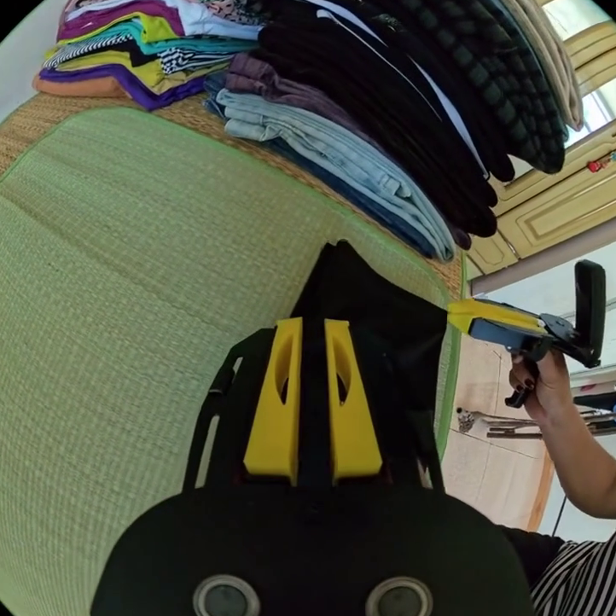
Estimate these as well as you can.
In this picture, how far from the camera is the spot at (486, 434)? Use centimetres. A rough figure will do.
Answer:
approximately 136cm
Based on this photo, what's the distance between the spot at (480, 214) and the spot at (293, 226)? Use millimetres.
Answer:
approximately 344mm
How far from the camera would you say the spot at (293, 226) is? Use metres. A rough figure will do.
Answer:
approximately 0.34m
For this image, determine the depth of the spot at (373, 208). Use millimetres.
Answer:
approximately 394mm
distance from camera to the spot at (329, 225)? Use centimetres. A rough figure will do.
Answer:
approximately 37cm
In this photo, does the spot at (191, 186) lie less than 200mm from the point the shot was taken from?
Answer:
no
